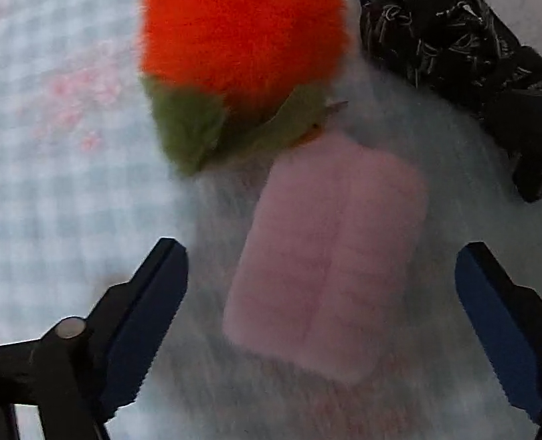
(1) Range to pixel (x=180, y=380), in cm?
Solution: Depth: 13.8 centimeters.
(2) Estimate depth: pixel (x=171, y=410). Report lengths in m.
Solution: It's 0.136 meters away.
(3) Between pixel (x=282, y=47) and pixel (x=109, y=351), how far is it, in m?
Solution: Looks like 0.096 meters.
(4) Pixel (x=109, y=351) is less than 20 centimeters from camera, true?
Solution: Yes
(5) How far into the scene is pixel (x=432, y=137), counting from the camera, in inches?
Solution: About 5.8 inches from the camera.
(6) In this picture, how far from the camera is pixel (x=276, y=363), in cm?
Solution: Looks like 13.9 centimeters.
